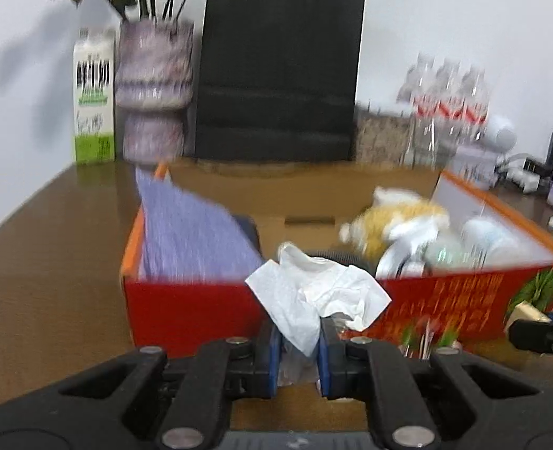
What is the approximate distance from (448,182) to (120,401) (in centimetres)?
44.9

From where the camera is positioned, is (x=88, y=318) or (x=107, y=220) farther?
(x=107, y=220)

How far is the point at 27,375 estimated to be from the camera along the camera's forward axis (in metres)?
0.21

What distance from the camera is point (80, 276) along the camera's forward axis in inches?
12.70

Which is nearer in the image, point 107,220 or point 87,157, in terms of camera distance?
point 107,220

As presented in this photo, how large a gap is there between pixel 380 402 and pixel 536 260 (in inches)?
10.77

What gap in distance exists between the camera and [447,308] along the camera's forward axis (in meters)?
0.24

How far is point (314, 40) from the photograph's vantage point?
581 millimetres

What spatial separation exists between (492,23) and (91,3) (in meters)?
0.82

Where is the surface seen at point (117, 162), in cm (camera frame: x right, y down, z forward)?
(-28.1, -11.0, 65.1)

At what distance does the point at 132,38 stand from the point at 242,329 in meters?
0.53

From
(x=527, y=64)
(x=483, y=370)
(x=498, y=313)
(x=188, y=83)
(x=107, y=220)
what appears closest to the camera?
(x=483, y=370)

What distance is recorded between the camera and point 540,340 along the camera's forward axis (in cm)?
19.5

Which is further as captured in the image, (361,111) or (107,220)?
(361,111)

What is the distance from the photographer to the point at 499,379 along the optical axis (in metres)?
0.07

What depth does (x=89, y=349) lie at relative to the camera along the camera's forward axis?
24.3cm

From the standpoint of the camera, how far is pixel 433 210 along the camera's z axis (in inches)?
14.27

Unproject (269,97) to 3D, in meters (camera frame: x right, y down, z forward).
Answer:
(-0.013, -0.205, 0.614)

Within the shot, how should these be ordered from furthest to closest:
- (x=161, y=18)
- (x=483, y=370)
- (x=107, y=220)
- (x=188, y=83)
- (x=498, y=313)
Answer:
(x=188, y=83) → (x=161, y=18) → (x=107, y=220) → (x=498, y=313) → (x=483, y=370)

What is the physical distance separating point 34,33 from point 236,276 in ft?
2.36

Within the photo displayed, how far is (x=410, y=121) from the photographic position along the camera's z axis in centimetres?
64.9

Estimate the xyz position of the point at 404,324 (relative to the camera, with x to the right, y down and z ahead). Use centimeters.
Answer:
(8.2, 6.4, 23.9)

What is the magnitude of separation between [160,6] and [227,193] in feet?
1.21
